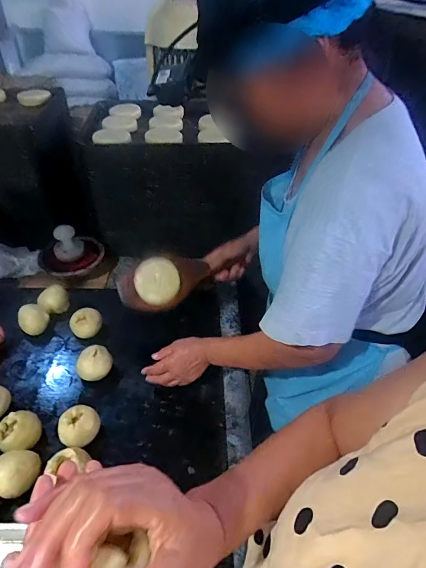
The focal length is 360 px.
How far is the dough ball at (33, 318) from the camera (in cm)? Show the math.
Endpoints: (33, 303), (33, 336)
Real span ≈ 8.1 cm
Span in pixels = 336 − 303 = 33 px
Depth = focal length × real span ÷ span in pixels = 360 × 8.1 ÷ 33 = 88.4 cm
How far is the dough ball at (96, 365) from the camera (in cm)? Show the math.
Endpoints: (76, 363), (113, 363)
Real span ≈ 8.2 cm
Span in pixels = 113 − 76 = 37 px
Depth = focal length × real span ÷ span in pixels = 360 × 8.2 ÷ 37 = 79.8 cm
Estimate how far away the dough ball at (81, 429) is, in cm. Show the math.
Endpoints: (57, 425), (100, 425)
Real span ≈ 8.3 cm
Span in pixels = 100 − 57 = 43 px
Depth = focal length × real span ÷ span in pixels = 360 × 8.3 ÷ 43 = 69.5 cm
